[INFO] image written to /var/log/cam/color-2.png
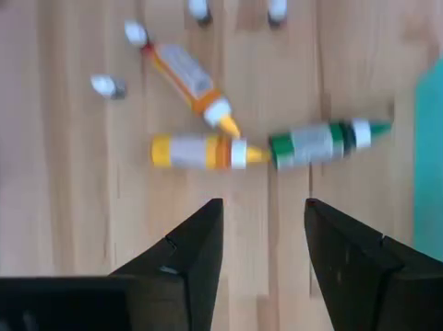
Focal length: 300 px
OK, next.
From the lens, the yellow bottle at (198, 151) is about 0.29 metres away.
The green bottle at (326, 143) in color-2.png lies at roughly 0.27 metres from the camera.
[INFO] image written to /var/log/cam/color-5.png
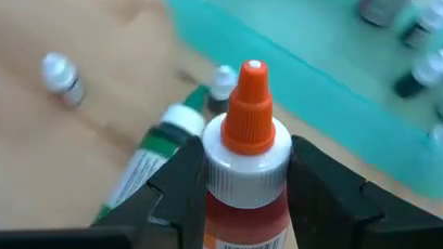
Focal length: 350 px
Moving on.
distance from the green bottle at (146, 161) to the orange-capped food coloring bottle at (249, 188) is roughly 0.12 metres
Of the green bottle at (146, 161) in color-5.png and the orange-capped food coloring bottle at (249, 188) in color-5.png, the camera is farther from the green bottle.
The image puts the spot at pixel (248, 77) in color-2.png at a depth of 0.32 metres.
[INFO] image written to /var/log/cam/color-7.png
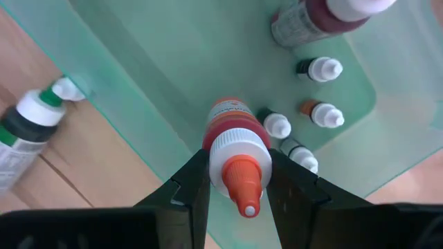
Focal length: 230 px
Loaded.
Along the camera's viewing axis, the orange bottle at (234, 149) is 0.09 metres out.
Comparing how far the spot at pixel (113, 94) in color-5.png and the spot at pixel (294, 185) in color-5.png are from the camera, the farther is the spot at pixel (113, 94) in color-5.png.
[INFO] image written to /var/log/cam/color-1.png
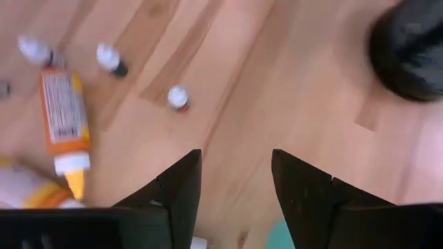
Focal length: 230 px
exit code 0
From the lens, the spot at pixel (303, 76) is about 0.26 metres away.
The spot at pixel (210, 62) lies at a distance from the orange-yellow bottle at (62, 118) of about 0.15 metres.
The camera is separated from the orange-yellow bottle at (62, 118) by 0.20 metres.
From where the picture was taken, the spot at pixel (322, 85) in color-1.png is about 0.26 metres away.
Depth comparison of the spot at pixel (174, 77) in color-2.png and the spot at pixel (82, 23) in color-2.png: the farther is the spot at pixel (82, 23) in color-2.png.
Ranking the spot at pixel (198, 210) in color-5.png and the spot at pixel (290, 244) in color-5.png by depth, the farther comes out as the spot at pixel (290, 244) in color-5.png.
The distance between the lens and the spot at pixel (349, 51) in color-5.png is 0.29 metres.
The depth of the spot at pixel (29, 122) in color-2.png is 0.36 metres.
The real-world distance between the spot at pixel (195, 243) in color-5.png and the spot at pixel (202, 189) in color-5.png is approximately 0.01 metres.
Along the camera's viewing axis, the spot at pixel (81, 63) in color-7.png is 0.18 metres out.
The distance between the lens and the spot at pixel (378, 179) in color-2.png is 0.30 metres.
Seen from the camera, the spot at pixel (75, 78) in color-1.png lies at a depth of 0.22 metres.
